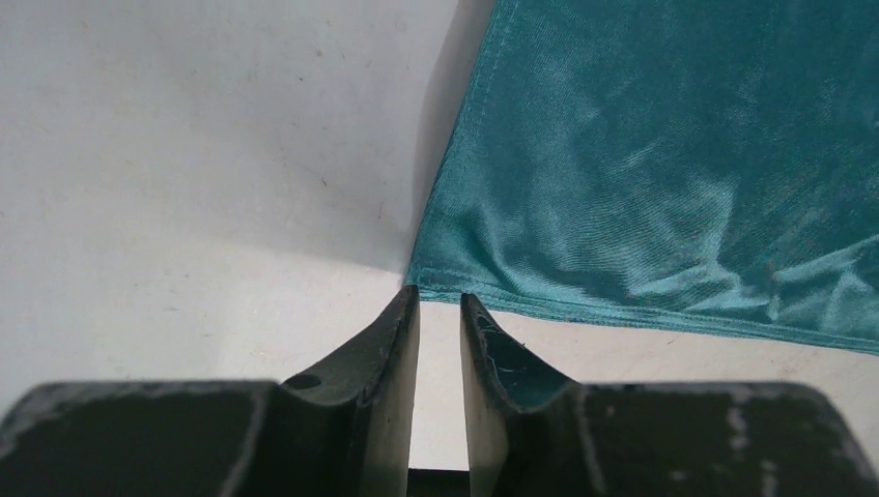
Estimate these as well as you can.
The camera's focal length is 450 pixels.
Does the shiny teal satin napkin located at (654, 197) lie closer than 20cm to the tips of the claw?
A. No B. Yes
B
